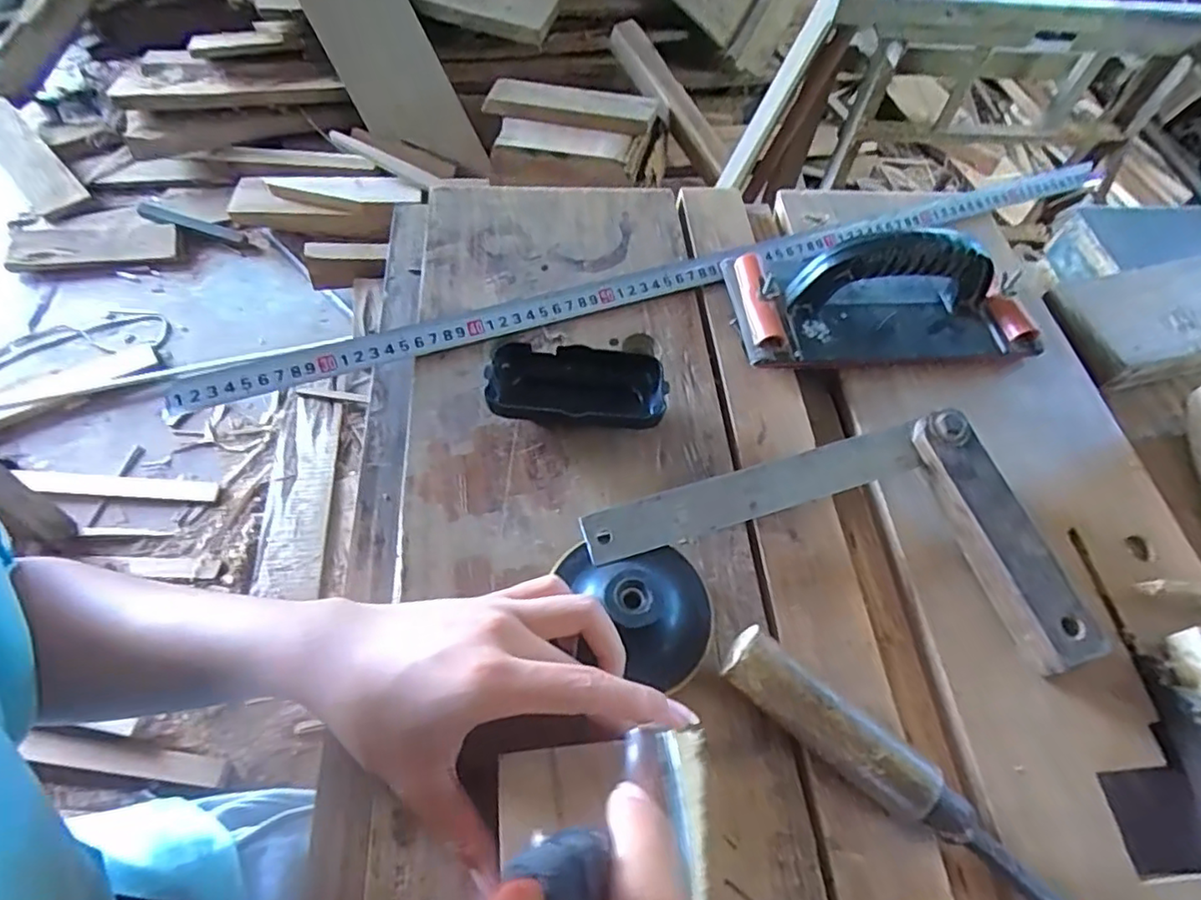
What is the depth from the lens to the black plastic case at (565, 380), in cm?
40.8
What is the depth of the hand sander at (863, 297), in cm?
45.2
